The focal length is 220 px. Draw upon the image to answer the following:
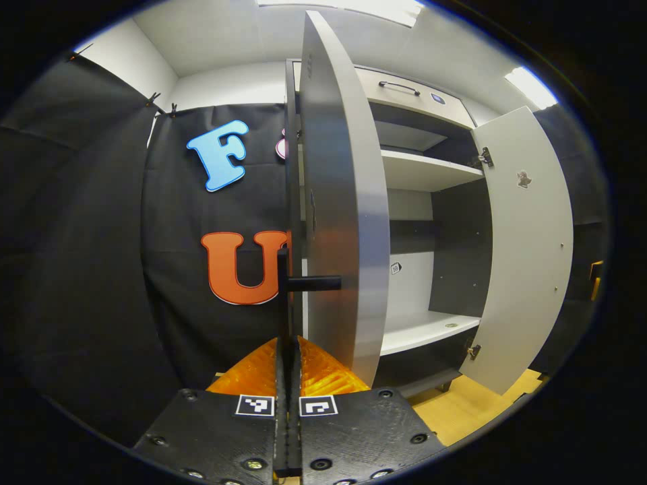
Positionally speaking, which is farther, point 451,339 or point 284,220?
point 284,220

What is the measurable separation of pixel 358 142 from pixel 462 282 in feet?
1.926

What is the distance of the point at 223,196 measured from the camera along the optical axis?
702 millimetres

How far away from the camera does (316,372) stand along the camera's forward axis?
0.093 metres

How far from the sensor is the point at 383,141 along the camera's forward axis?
23.37 inches

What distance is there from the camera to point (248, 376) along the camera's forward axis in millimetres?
84

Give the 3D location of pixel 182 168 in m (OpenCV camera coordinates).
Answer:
(-0.523, -0.330, 0.645)

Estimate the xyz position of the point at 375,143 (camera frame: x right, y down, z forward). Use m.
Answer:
(0.034, -0.067, 0.115)

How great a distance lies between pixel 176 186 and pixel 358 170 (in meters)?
0.793

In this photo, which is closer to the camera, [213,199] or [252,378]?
[252,378]

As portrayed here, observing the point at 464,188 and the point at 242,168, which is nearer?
the point at 464,188

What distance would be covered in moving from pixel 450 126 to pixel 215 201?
801mm

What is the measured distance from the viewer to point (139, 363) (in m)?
0.439

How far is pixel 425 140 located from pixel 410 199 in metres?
0.225

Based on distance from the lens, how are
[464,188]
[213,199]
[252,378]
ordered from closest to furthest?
[252,378], [464,188], [213,199]

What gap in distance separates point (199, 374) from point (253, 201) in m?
0.895

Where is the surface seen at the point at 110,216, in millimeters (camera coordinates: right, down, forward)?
(-673, -103, 433)

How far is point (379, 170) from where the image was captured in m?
0.115

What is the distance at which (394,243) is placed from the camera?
2.084ft

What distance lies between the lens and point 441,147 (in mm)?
543

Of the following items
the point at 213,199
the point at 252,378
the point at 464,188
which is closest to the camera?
the point at 252,378

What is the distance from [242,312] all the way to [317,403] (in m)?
0.771

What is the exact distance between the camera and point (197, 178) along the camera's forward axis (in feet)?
2.189
